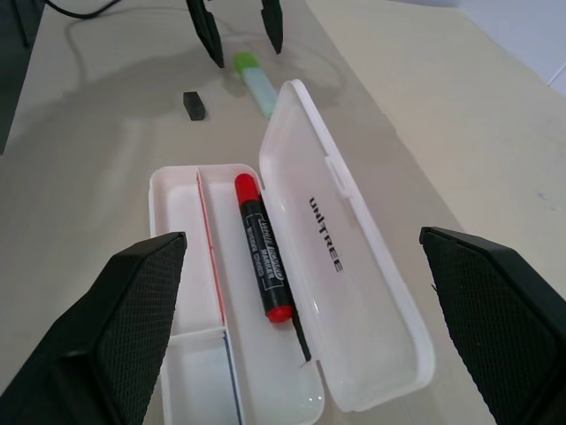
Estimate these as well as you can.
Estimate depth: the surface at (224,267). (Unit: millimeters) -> about 253mm
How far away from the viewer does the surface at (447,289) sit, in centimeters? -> about 8.8cm
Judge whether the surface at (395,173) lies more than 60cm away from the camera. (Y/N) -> N
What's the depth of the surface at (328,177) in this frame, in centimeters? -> about 20.6cm
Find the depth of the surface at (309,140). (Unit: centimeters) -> about 22.4cm
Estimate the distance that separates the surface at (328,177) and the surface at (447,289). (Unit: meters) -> about 0.126m
